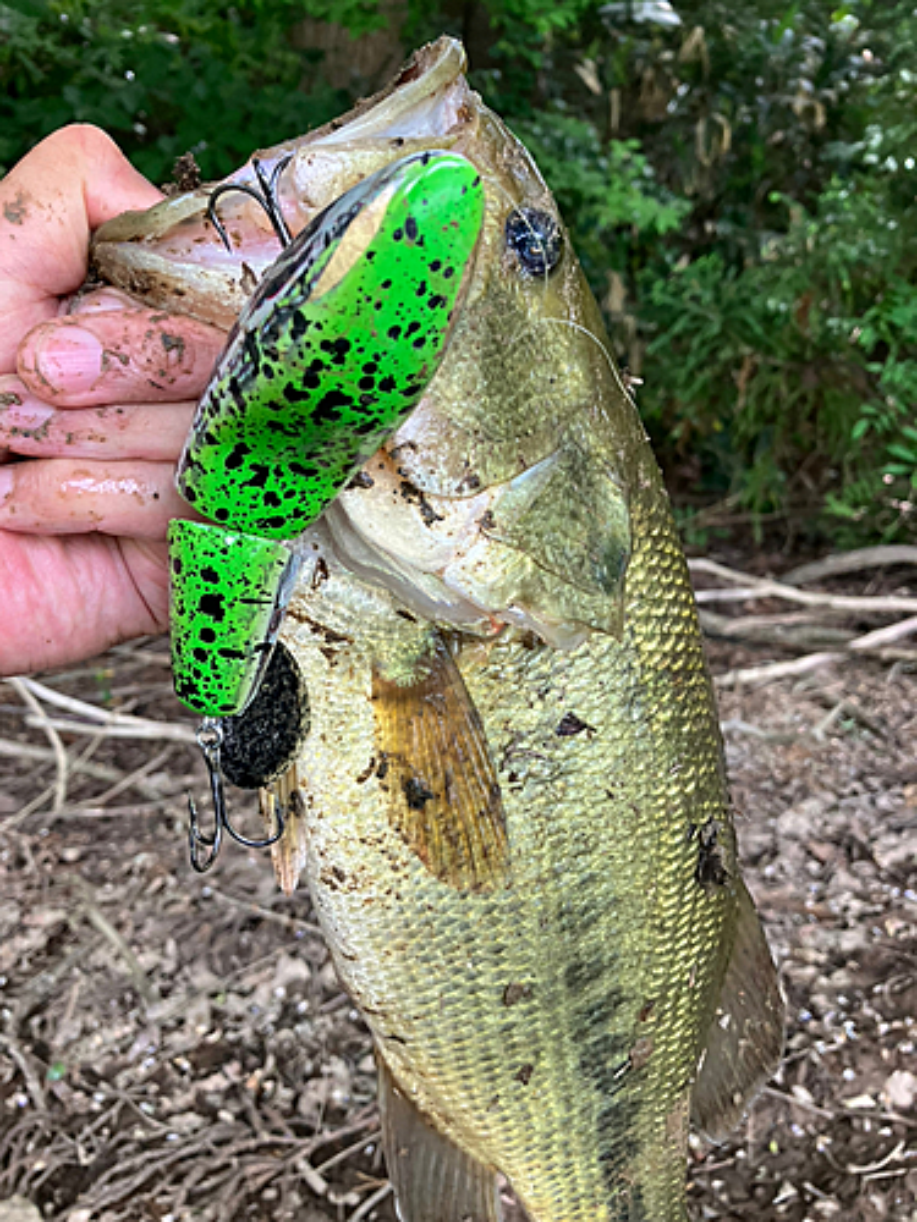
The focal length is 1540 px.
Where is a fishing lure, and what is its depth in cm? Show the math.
Location: (306, 416)
Edge pixels: (194, 866), (424, 152)
Apparent size = sqrt((424 - 194)^2 + (866 - 152)^2) = 750 px
Real size ≈ 13.9 cm
Depth = focal length * real size / apparent size = 1540 * 13.9 / 750 = 28.5 cm
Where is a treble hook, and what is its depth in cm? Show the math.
Location: (218, 805)
Edge pixels: (209, 717), (209, 868)
Apparent size = 868 - 717 = 151 px
Real size ≈ 3.6 cm
Depth = focal length * real size / apparent size = 1540 * 3.6 / 151 = 36.7 cm
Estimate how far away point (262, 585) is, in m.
0.324
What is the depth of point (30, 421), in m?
0.344
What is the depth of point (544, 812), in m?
0.393
